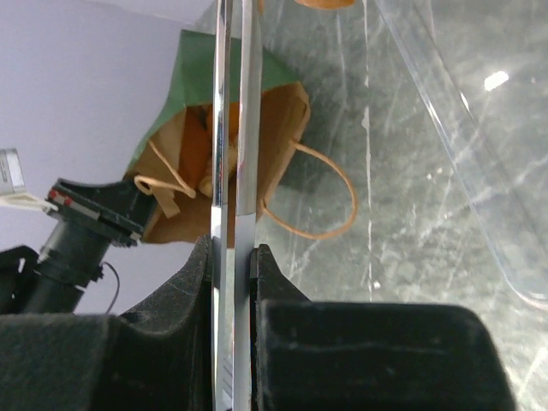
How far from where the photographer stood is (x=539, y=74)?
0.24 metres

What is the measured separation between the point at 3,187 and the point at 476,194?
39.2cm

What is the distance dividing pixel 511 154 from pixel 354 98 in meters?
0.17

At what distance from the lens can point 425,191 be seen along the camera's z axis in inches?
12.48

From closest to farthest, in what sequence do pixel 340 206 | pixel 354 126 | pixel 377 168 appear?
pixel 377 168, pixel 354 126, pixel 340 206

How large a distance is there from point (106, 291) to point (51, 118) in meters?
0.35

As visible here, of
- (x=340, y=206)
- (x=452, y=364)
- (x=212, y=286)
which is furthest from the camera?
(x=340, y=206)

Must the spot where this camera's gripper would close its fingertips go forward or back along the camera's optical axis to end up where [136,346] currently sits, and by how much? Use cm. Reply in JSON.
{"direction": "back", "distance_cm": 10.5}

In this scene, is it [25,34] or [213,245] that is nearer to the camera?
[213,245]

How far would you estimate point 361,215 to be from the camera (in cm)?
38.6

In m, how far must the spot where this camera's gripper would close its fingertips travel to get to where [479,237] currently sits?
0.21

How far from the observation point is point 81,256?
0.36 meters

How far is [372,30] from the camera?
35.6 centimetres

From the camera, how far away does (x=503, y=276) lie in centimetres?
26.7

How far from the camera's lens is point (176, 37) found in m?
0.79

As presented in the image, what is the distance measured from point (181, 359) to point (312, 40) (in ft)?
1.44

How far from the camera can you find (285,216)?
0.51 metres

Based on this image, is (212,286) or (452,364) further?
(212,286)

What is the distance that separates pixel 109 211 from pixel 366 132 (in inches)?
10.68

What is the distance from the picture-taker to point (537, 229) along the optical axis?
0.810 feet

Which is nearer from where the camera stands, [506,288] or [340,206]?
[506,288]

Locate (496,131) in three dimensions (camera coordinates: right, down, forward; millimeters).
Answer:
(155, -52, 265)

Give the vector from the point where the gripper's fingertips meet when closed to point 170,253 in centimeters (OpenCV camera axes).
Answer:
(-21.2, 8.6, 65.1)

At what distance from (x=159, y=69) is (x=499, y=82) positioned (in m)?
0.68

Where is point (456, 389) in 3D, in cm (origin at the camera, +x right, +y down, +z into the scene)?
(1.5, 1.5, 3.0)

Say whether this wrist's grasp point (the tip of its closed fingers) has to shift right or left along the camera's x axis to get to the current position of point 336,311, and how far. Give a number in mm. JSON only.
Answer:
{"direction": "right", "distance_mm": 19}

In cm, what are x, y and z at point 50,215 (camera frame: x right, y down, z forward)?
(-22.3, 1.0, 35.8)
